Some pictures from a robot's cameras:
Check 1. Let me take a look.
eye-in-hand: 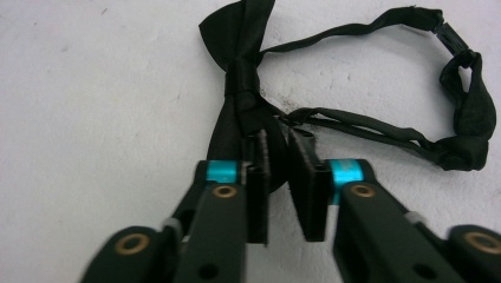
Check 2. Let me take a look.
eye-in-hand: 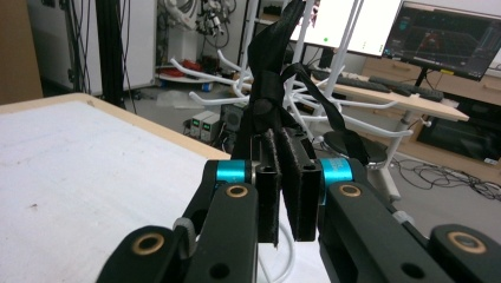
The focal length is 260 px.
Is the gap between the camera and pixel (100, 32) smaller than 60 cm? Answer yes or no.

No.

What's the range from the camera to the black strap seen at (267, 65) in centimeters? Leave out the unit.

17.5

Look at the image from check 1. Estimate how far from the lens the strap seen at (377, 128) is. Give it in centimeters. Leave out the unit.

11.2

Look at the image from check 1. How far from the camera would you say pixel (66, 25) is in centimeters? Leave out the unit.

15.7

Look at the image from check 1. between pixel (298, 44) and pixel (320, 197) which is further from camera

pixel (298, 44)

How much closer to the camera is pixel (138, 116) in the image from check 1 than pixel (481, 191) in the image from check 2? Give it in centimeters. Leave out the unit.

196.1

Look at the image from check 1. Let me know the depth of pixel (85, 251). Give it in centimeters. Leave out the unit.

11.4

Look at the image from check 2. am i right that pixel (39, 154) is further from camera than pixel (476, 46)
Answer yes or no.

No.

